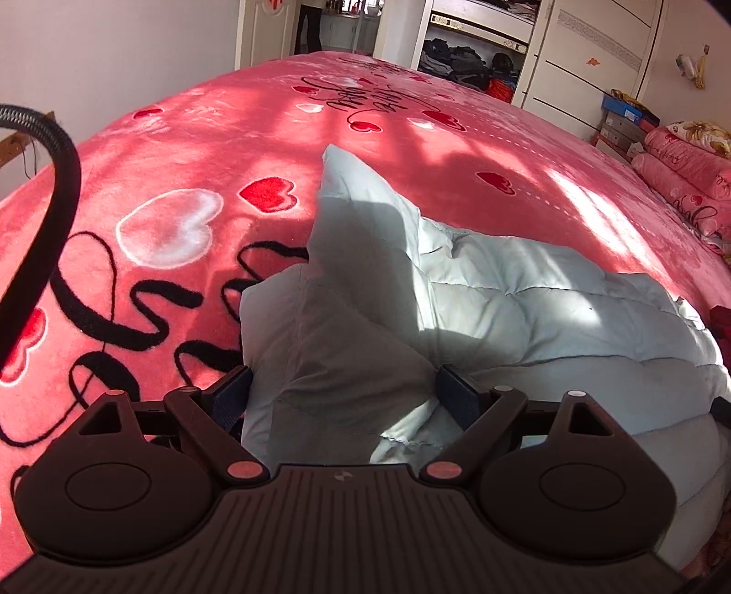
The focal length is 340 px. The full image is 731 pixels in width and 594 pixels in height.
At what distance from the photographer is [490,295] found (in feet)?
0.554

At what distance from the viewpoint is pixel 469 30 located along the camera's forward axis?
1.561 metres

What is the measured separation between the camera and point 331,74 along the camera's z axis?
67.3 cm

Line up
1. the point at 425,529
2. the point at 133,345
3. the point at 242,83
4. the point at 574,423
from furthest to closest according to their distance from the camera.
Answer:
the point at 242,83 > the point at 133,345 > the point at 574,423 > the point at 425,529

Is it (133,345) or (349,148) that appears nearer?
(133,345)

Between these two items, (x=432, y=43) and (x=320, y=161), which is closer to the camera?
(x=320, y=161)

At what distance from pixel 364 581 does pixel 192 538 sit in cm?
2.8

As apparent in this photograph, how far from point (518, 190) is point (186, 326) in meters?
0.407

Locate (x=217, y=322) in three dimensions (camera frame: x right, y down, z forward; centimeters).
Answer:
(-7.2, 1.6, 18.2)

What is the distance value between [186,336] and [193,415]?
10.3cm

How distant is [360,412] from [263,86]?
0.582 metres

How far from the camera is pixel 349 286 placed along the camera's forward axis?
0.138 metres

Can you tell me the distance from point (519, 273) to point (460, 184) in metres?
0.212

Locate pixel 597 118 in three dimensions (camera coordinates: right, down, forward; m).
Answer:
(1.692, -1.173, 1.603)

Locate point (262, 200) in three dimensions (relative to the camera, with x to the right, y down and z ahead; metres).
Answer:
(-0.069, -0.076, 0.268)

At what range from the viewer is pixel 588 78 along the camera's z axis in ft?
4.757

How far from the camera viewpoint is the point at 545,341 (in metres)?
0.152

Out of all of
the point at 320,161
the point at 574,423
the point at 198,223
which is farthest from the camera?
the point at 320,161

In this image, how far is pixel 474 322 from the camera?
0.155 meters

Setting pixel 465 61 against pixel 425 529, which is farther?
pixel 465 61

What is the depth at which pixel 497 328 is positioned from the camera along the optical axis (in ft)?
0.502

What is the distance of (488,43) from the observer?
5.518ft

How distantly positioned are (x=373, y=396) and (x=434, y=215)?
0.219 m
